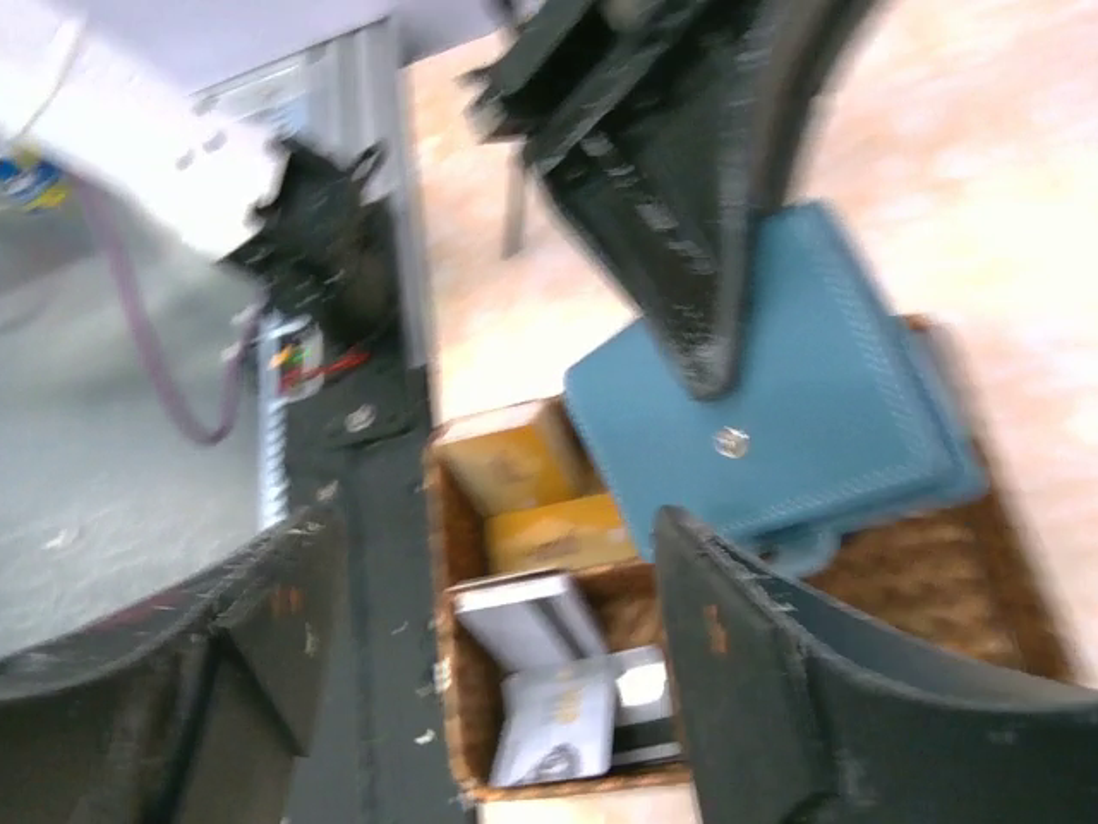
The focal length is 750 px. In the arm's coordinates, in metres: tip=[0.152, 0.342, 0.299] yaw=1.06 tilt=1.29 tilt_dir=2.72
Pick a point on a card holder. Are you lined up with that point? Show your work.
Card holder: at (802, 459)
Going straight down, the gripper lands at: (649, 657)
Error right in the picture ≈ 0.067 m
Error up in the picture ≈ 0.028 m
Picture right, in the arm's axes = (cos(yaw), sin(yaw)) = (cos(1.06), sin(1.06)) = (0.489, 0.872)
Picture up, in the arm's axes = (-sin(yaw), cos(yaw)) = (-0.872, 0.489)
Move = error right × picture right + error up × picture up = 0.067 × (0.489, 0.872) + 0.028 × (-0.872, 0.489) = (0.008, 0.072) m
New position = tip + move = (0.152, 0.342) + (0.008, 0.072) = (0.160, 0.414) m
Distance to move = √(0.008² + 0.072²) = 0.072 m
Lined up (within 0.02 m)? 0.072 ≥ 0.02, so no
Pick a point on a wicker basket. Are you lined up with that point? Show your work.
Wicker basket: at (932, 570)
Going straight down, the gripper lands at: (649, 657)
Error right in the picture ≈ 0.148 m
Error up in the picture ≈ 0.038 m
Picture right, in the arm's axes = (cos(yaw), sin(yaw)) = (cos(1.06), sin(1.06)) = (0.489, 0.872)
Picture up, in the arm's axes = (-sin(yaw), cos(yaw)) = (-0.872, 0.489)
Move = error right × picture right + error up × picture up = 0.148 × (0.489, 0.872) + 0.038 × (-0.872, 0.489) = (0.039, 0.148) m
New position = tip + move = (0.152, 0.342) + (0.039, 0.148) = (0.191, 0.490) m
Distance to move = √(0.039² + 0.148²) = 0.153 m
Lined up (within 0.02 m)? 0.153 ≥ 0.02, so no
